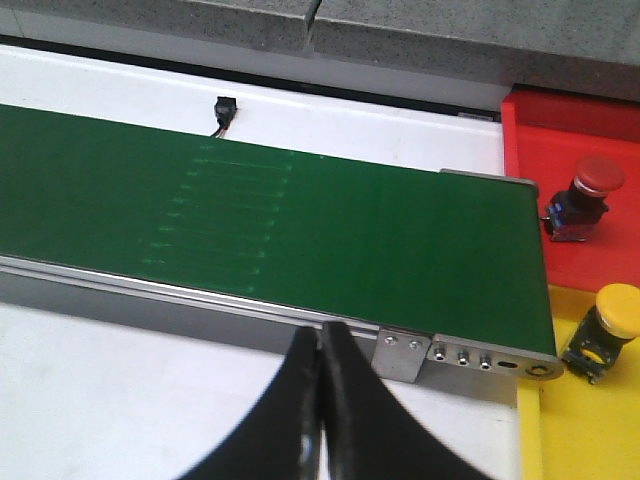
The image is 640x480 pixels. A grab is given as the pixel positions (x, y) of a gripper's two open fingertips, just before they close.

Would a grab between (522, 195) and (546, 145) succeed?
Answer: No

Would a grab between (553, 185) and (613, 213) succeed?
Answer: Yes

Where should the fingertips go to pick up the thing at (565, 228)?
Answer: [[559, 173], [606, 222]]

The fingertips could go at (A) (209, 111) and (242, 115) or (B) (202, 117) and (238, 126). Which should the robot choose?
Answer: A

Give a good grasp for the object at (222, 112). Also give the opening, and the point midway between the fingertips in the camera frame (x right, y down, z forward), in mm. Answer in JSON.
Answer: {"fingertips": [[207, 110], [243, 117]], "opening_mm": 42, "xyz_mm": [-102, -127, 547]}

